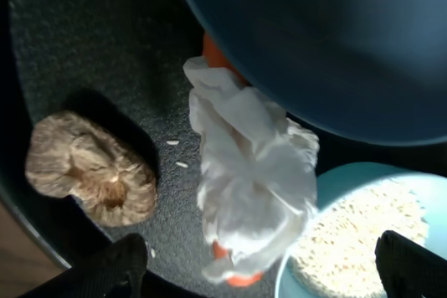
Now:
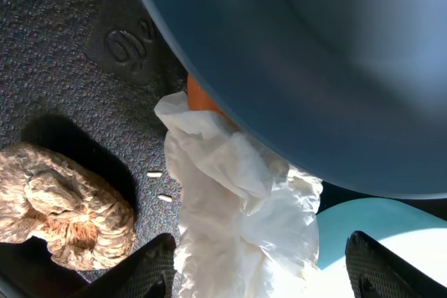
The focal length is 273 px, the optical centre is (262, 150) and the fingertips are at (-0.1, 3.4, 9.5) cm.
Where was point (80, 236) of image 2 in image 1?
[110, 196]
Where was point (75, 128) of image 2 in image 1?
[107, 102]
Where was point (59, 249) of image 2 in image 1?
[92, 207]
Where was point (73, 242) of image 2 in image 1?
[104, 201]
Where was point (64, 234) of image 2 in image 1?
[97, 194]
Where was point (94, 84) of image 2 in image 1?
[122, 62]
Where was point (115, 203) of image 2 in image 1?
[141, 164]
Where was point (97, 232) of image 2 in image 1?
[126, 190]
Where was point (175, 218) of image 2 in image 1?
[190, 184]
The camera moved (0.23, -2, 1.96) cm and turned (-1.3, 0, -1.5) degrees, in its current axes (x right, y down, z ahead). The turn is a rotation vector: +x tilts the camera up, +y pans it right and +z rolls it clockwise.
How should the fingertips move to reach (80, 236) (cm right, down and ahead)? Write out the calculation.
Match in image 1: (110, 196)
Lens distortion: small
With the camera's turn undone = (110, 196) rotated by (1.3, 0, 1.5) degrees = (109, 186)
Disparity in y = 186 - 236 = -50 px
Pixels from centre = 186 - 150 = 36 px
Depth = (focal length × move down - pixels from centre × move ahead) / disparity = (273 × (-2) - 36 × 1.96) / (-50) = (-546 - 70.56) / (-50) = -616.56 / (-50) = 12.3 cm
Right of the camera = (x - centre x) × depth / focal length = (80 - 262) × 12.3 / 273 = -8.2 cm
Down from the camera = (y - centre y) × depth / focal length = (236 - 150) × 12.3 / 273 = 3.9 cm
From the fingertips = (right, down, depth) - fingertips = (-8.2, 3.9, 12.3) - (-0.1, 3.4, 9.5) = (-8.1, 0.5, 2.8) cm
Between the fingers? no
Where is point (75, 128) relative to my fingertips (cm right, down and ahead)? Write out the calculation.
Match in image 1: (107, 102)
Lens distortion: small
With the camera's turn undone = (107, 102) rotated by (1.3, 0, 1.5) degrees = (108, 92)
Disparity in y = 92 - 128 = -36 px
Pixels from centre = 92 - 150 = -58 px
Depth = (focal length × move down - pixels from centre × move ahead) / disparity = (273 × (-2) - (-58) × 1.96) / (-36) = (-546 - (-113.68)) / (-36) = -432.32 / (-36) = 12.0 cm
Right of the camera = (x - centre x) × depth / focal length = (75 - 262) × 12.0 / 273 = -8.2 cm
Down from the camera = (y - centre y) × depth / focal length = (128 - 150) × 12.0 / 273 = -1.0 cm
From the fingertips = (right, down, depth) - fingertips = (-8.2, -1.0, 12.0) - (-0.1, 3.4, 9.5) = (-8.1, -4.4, 2.5) cm
Between the fingers? no
